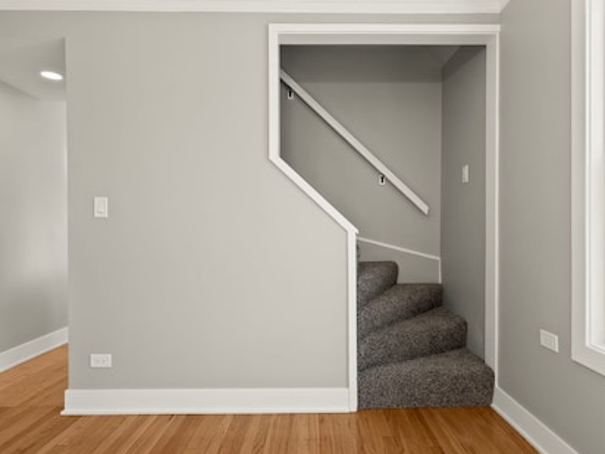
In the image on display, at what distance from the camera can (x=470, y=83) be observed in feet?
9.83

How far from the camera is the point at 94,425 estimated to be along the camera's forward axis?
251 cm

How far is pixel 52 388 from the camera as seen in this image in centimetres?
306

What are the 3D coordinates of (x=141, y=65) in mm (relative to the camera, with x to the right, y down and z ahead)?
(-956, -966, 2688)

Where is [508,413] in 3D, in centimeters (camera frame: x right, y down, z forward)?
(117, 105, 242)

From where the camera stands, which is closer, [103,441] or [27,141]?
[103,441]

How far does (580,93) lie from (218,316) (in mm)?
2184

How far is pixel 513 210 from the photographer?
2.40 m

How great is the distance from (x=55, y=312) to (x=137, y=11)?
9.21 ft

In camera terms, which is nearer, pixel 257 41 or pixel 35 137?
pixel 257 41

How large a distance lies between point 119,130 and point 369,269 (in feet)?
6.09

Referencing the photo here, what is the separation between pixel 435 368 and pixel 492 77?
180cm

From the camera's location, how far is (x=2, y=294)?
3.43m

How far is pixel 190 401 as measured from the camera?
2.64 meters

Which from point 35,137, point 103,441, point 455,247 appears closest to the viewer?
point 103,441

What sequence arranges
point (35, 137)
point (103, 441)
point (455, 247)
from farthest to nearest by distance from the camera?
point (35, 137) > point (455, 247) > point (103, 441)

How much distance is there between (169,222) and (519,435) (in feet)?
7.47

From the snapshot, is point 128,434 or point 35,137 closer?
point 128,434

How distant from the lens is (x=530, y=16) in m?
2.23

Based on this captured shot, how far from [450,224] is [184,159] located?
2039 mm

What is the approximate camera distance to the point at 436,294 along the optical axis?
3.40m

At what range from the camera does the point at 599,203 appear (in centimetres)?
175

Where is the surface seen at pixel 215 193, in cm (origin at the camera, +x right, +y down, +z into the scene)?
(-52, -20, 268)
